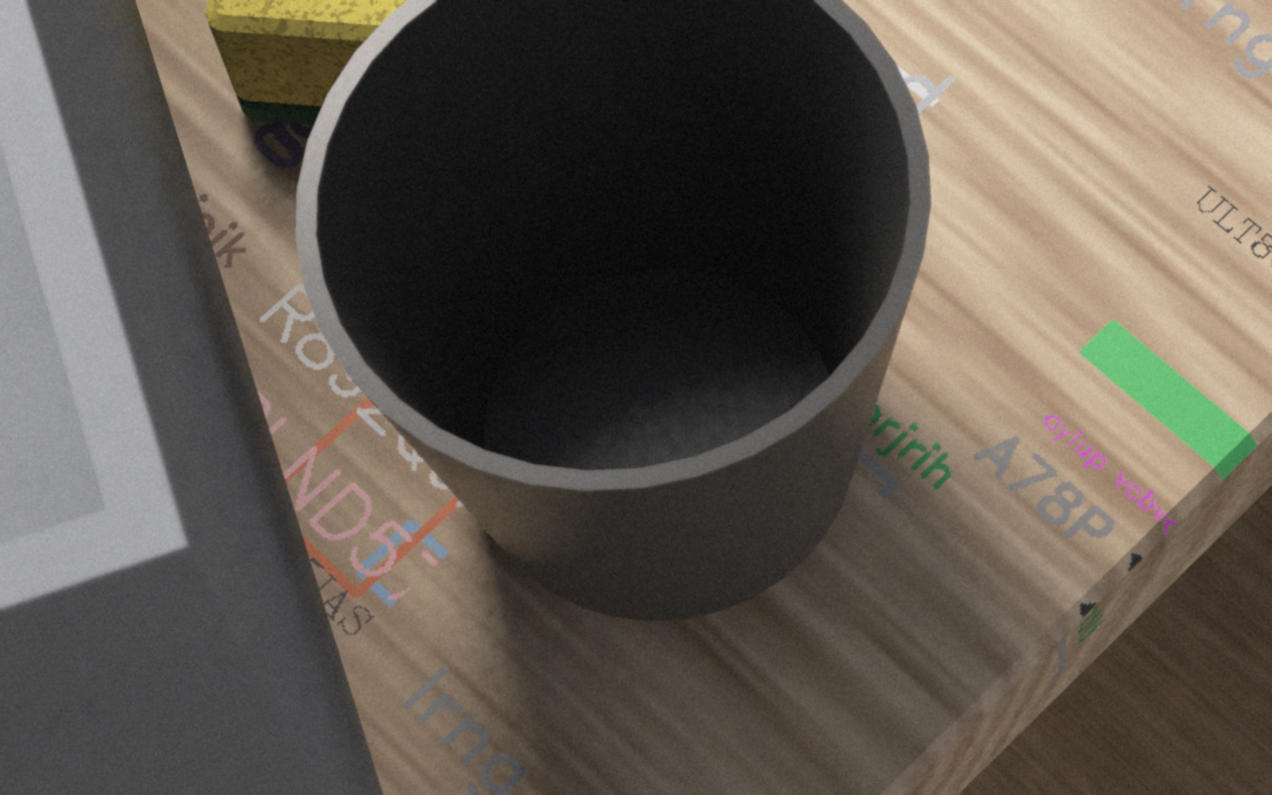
Query: In three-dimensional space, how far apart are point column 877, row 21 and the cup seen at column 622, row 274?
Result: 6.5 centimetres
Query: Please compare the cup seen at column 622, row 274 and point column 132, row 191 and say which is nearer to the camera.
Result: point column 132, row 191
Query: How far does point column 488, row 338 lie from the point of view of this shot?
Result: 61.1 centimetres
Query: Say the depth of point column 877, row 21.
Result: 64.4 centimetres
Query: Point column 1254, row 715 — depth?
Result: 144.2 centimetres
